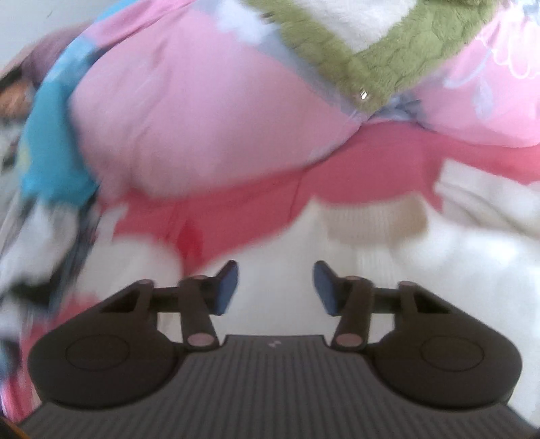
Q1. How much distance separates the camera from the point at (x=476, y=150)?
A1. 20.9 cm

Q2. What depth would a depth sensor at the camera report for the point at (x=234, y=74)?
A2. 20.7 cm

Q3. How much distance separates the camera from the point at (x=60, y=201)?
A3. 33.2 cm

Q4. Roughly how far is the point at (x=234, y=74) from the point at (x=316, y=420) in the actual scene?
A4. 24.3 cm

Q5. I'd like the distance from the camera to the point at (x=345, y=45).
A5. 16.1 cm

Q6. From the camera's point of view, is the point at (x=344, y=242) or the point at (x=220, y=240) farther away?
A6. the point at (x=220, y=240)

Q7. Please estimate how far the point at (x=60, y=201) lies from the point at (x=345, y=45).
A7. 48.5 cm

